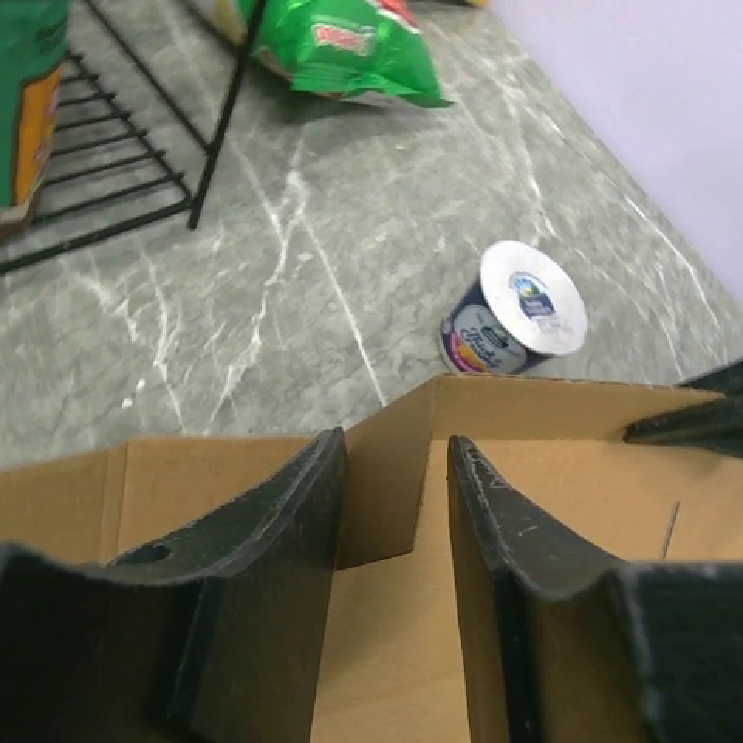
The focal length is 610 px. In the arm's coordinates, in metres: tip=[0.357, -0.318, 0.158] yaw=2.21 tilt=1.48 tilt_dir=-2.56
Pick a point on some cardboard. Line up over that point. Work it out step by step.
Cardboard: pixel (550, 432)
Spot straight below the gripper: (394, 447)
Gap right in the picture ≈ 0.071 m
Gap up in the picture ≈ 0.034 m
Picture right, in the arm's axes = (cos(yaw), sin(yaw)) = (cos(2.21), sin(2.21)) = (-0.597, 0.803)
Picture up, in the arm's axes = (-sin(yaw), cos(yaw)) = (-0.803, -0.597)
Move = gap right × picture right + gap up × picture up = 0.071 × (-0.597, 0.803) + 0.034 × (-0.803, -0.597) = (-0.070, 0.037) m
Goal = tip + move = (0.357, -0.318) + (-0.070, 0.037) = (0.287, -0.281) m
Length of the move = √((-0.070)² + 0.037²) = 0.079 m
Already lined up (within 0.02 m)? 0.079 ≥ 0.02, so no
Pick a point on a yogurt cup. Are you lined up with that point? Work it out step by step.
Yogurt cup: pixel (519, 318)
Spot straight below the gripper: (394, 447)
Gap right in the picture ≈ 0.105 m
Gap up in the picture ≈ 0.133 m
Picture right, in the arm's axes = (cos(yaw), sin(yaw)) = (cos(2.21), sin(2.21)) = (-0.597, 0.803)
Picture up, in the arm's axes = (-sin(yaw), cos(yaw)) = (-0.803, -0.597)
Move = gap right × picture right + gap up × picture up = 0.105 × (-0.597, 0.803) + 0.133 × (-0.803, -0.597) = (-0.169, 0.005) m
Goal = tip + move = (0.357, -0.318) + (-0.169, 0.005) = (0.188, -0.313) m
Length of the move = √((-0.169)² + 0.005²) = 0.169 m
Lined up (within 0.02 m)? 0.169 ≥ 0.02, so no
